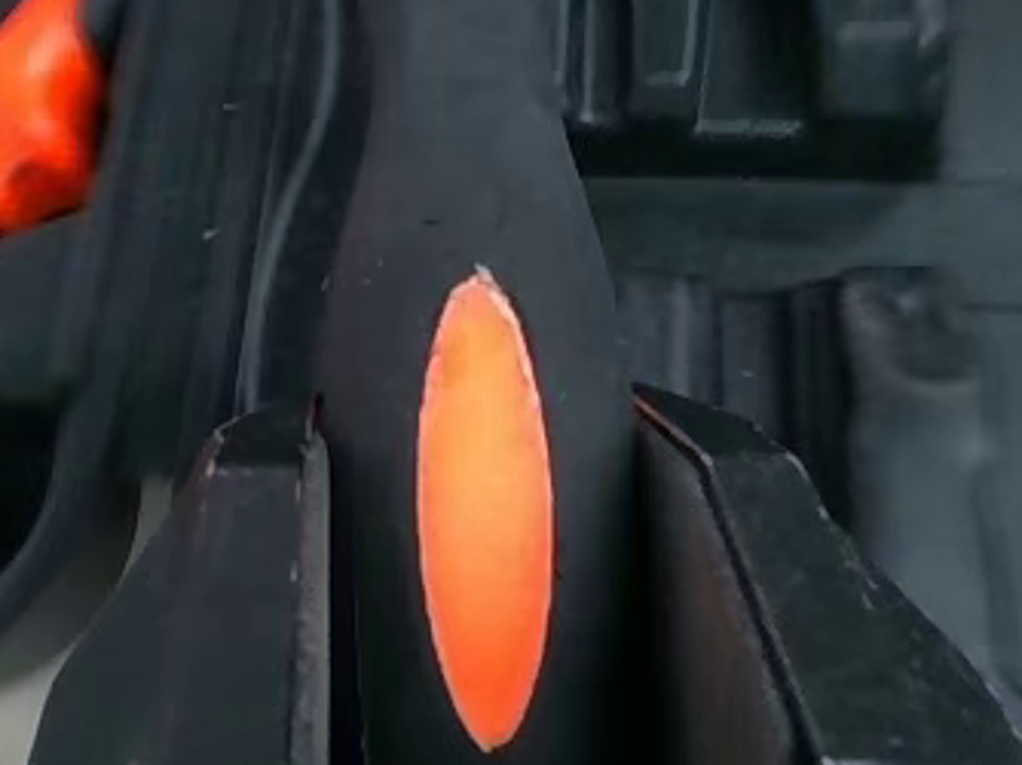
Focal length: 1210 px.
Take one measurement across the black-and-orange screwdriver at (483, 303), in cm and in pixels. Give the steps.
Actual span ≈ 2.0 cm
Endpoints: (329, 309), (610, 299)
Span in pixels = sqrt((610 - 329)^2 + (309 - 299)^2) = 281 px
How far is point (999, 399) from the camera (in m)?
0.15
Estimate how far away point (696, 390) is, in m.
0.14
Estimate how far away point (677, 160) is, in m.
0.16
